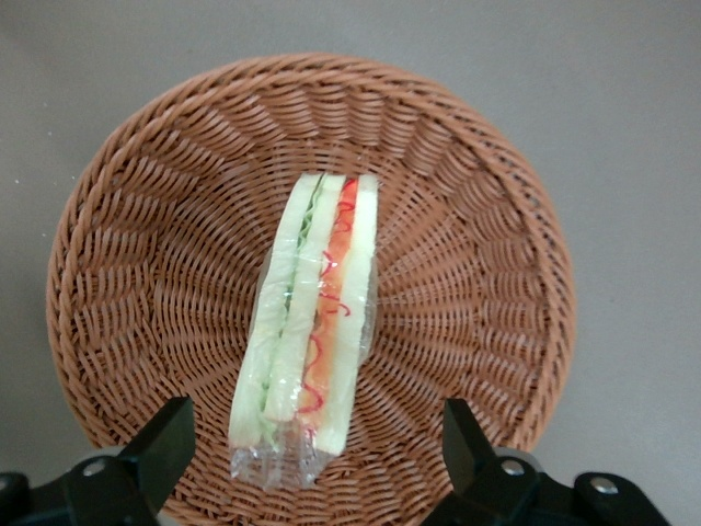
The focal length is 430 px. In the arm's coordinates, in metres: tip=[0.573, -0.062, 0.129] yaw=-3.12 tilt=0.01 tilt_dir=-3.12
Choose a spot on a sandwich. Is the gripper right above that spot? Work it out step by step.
Sandwich: pixel (312, 330)
Spot straight below the gripper: (323, 392)
Offset right in the image ≈ -0.005 m
Offset up in the image ≈ 0.021 m
Image right, in the arm's axes = (cos(yaw), sin(yaw)) = (cos(-3.12), sin(-3.12)) = (-1.000, -0.022)
Image up, in the arm's axes = (-sin(yaw), cos(yaw)) = (0.022, -1.000)
Move = offset right × image right + offset up × image up = -0.005 × (-1.000, -0.022) + 0.021 × (0.022, -1.000) = (0.005, -0.021) m
Goal = tip + move = (0.573, -0.062) + (0.005, -0.021) = (0.578, -0.083) m
Distance to move = √(0.005² + (-0.021)²) = 0.022 m
Lined up (within 0.02 m)? 0.022 ≥ 0.02, so no
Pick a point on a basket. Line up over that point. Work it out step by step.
Basket: pixel (141, 273)
Spot straight below the gripper: (323, 392)
Offset right in the image ≈ -0.120 m
Offset up in the image ≈ 0.033 m
Image right, in the arm's axes = (cos(yaw), sin(yaw)) = (cos(-3.12), sin(-3.12)) = (-1.000, -0.022)
Image up, in the arm's axes = (-sin(yaw), cos(yaw)) = (0.022, -1.000)
Move = offset right × image right + offset up × image up = -0.120 × (-1.000, -0.022) + 0.033 × (0.022, -1.000) = (0.121, -0.030) m
Goal = tip + move = (0.573, -0.062) + (0.121, -0.030) = (0.694, -0.092) m
Distance to move = √(0.121² + (-0.030)²) = 0.125 m
Lined up already (within 0.02 m)? 0.125 ≥ 0.02, so no
